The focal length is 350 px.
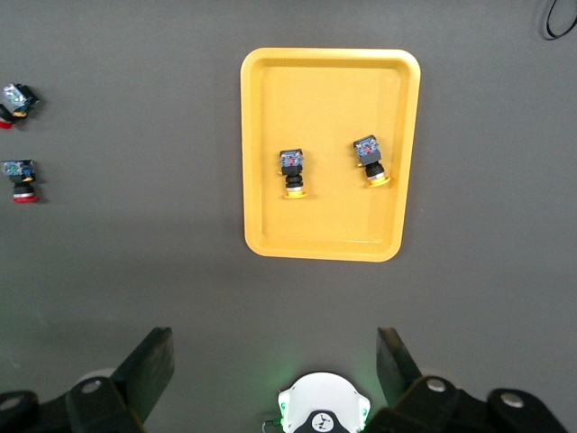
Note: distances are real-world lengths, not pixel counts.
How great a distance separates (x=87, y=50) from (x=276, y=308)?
552 millimetres

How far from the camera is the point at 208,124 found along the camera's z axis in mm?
582

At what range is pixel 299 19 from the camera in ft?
1.713

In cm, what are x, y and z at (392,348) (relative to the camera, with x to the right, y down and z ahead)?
(3.7, 4.8, 12.8)

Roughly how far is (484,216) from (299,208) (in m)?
0.312

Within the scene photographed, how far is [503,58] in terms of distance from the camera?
0.512m

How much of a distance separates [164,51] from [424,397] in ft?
1.980

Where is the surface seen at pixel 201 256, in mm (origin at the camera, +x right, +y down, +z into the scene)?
(-168, 73, 657)

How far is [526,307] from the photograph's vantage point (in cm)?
62.7

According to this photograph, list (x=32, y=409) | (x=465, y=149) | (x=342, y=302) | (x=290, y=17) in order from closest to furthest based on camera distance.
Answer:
(x=32, y=409) → (x=290, y=17) → (x=465, y=149) → (x=342, y=302)

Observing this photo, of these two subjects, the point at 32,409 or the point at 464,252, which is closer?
the point at 32,409

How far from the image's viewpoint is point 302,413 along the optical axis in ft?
2.093

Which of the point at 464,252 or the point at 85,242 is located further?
the point at 85,242

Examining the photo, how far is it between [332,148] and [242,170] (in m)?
0.157

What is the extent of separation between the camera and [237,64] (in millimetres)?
549

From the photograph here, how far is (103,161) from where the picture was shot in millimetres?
617

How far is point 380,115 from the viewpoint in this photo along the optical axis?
55.2 centimetres

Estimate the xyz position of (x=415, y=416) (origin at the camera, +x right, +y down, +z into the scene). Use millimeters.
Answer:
(31, 50, 86)

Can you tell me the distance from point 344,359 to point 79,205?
1.938 feet

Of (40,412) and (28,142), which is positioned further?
(28,142)

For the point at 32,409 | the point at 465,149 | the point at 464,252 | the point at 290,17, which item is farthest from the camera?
the point at 464,252

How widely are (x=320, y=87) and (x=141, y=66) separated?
0.293 m

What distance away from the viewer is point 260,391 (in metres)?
0.739
